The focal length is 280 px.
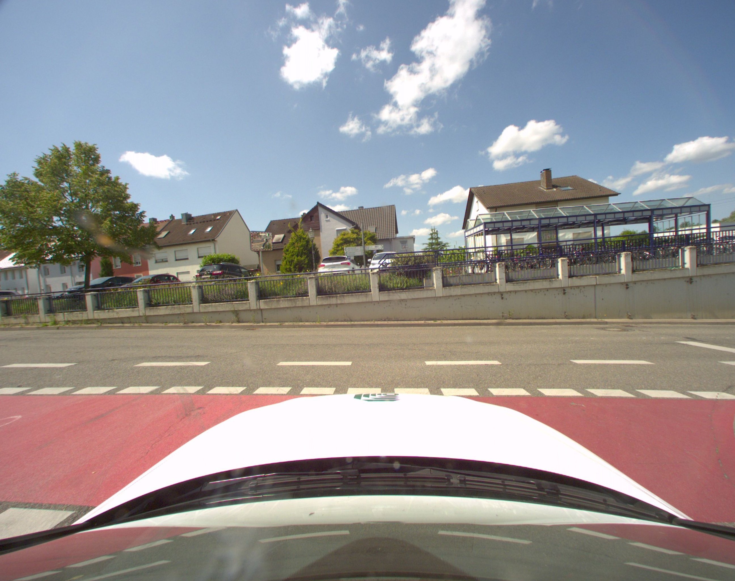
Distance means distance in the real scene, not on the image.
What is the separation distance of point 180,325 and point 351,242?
16234mm

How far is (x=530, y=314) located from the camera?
11.2 meters

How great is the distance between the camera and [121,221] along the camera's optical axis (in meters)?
15.4

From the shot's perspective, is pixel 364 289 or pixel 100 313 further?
pixel 100 313

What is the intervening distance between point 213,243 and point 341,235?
64.3ft

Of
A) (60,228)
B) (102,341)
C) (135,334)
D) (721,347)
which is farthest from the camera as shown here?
(60,228)

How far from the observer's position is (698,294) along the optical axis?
36.8 feet

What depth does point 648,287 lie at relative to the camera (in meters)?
11.2

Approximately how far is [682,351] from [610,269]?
591 centimetres

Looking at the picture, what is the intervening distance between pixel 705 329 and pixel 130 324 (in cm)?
2209

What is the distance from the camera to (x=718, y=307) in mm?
11243

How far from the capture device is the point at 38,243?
13.8 metres

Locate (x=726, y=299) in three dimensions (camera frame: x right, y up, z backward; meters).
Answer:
(14.49, -0.43, -11.24)

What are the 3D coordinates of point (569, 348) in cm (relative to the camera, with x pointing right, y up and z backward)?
(481, -143, -671)

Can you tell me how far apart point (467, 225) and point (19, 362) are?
1759cm

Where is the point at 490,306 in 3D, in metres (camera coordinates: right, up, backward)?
(4.83, -0.71, -11.24)

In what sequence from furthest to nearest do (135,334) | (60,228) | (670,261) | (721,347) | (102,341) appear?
(60,228) → (670,261) → (135,334) → (102,341) → (721,347)

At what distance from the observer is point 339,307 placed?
37.3ft

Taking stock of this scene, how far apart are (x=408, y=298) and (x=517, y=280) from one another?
183 inches

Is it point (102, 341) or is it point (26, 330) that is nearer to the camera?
point (102, 341)

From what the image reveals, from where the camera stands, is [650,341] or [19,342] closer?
[650,341]

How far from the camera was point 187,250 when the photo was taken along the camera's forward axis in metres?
36.5

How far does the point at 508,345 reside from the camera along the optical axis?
23.3ft
